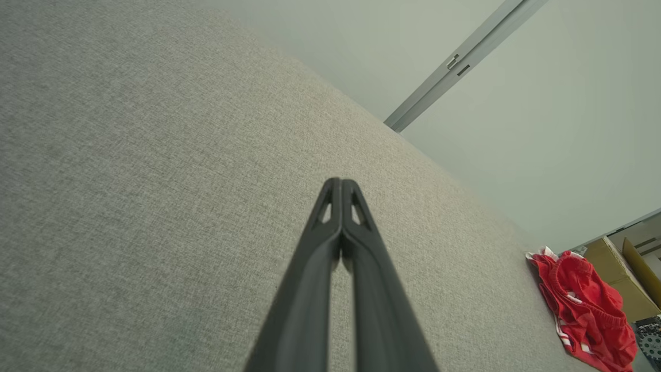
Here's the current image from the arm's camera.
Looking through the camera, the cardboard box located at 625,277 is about 0.867 meters away.
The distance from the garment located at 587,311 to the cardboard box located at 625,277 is 0.806 meters.
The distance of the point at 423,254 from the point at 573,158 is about 0.754 meters.
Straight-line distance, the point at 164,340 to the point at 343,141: 0.239 meters.
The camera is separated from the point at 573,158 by 0.744 meters.
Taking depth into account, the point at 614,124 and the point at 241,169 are 0.924 meters apart.
